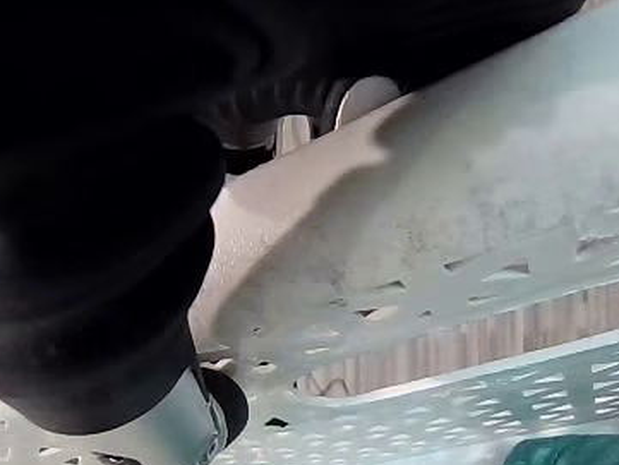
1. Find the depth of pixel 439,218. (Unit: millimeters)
79mm
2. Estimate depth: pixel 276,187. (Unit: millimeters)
84mm
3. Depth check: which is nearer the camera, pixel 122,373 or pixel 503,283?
pixel 122,373
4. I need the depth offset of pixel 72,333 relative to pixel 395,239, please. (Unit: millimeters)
-21mm
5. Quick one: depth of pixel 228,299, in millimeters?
94mm
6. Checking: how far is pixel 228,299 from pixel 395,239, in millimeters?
33mm
